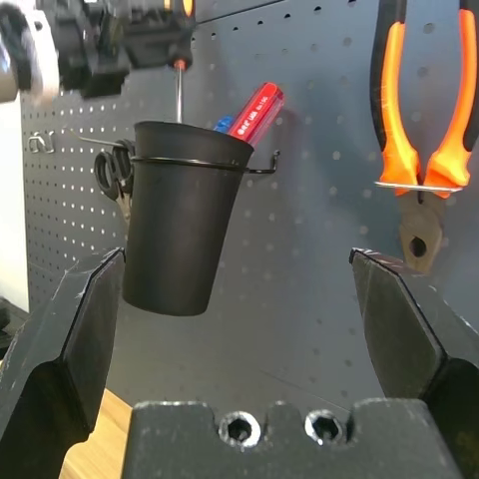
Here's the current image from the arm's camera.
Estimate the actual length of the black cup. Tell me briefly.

Somewhere around 119 millimeters.

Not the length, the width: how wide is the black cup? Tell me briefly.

Something like 65 millimeters.

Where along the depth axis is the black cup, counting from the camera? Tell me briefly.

Estimated at 247 millimeters.

